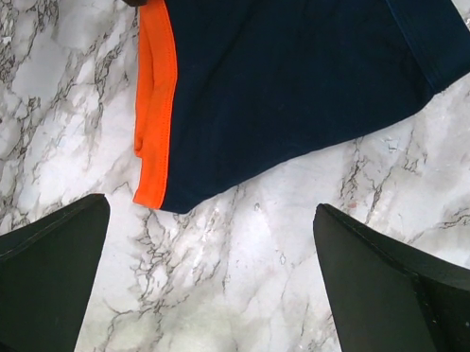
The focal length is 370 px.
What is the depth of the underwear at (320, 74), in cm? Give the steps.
True size ≈ 21.9 cm
Edge pixels: (139, 74), (464, 74)
Size in pixels = 464 - 139 = 325 px
Depth = focal length · true size / size in pixels = 370 · 21.9 / 325 = 24.9 cm
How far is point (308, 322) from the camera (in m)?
0.278
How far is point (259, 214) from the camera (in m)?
0.279
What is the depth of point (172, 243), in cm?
29.5
